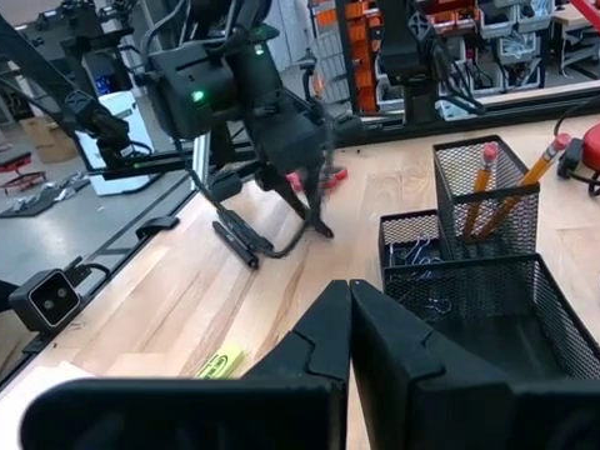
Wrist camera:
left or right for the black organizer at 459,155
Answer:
Right, as far as I can tell.
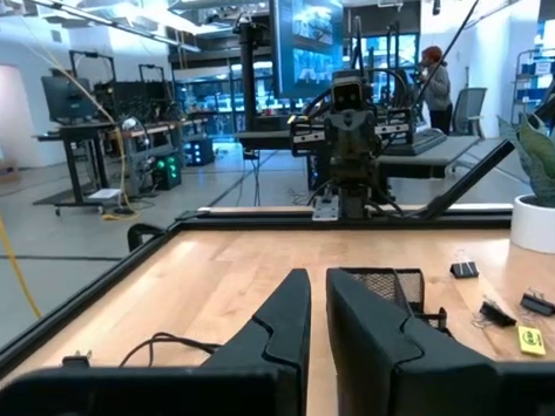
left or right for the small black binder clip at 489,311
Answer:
Right, as far as I can tell.
